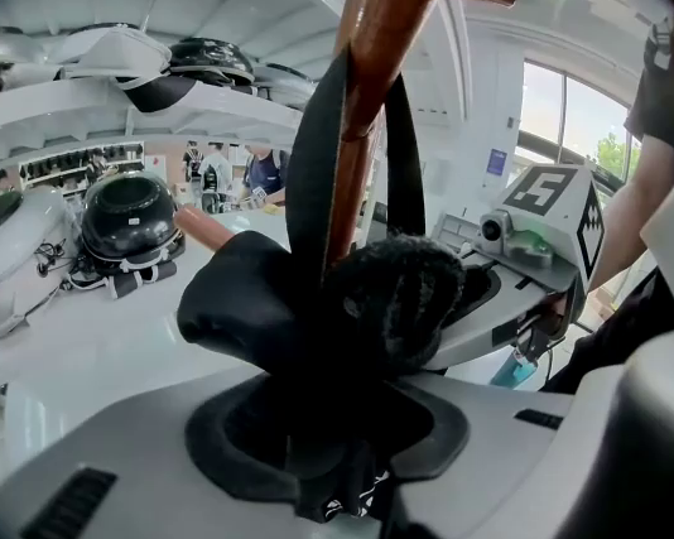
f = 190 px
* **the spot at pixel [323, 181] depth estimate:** 0.08 m
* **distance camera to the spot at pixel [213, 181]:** 2.90 m
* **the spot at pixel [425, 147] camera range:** 3.49 m
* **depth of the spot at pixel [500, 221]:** 0.13 m
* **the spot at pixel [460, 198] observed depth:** 3.60 m
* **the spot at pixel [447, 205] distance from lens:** 3.72 m
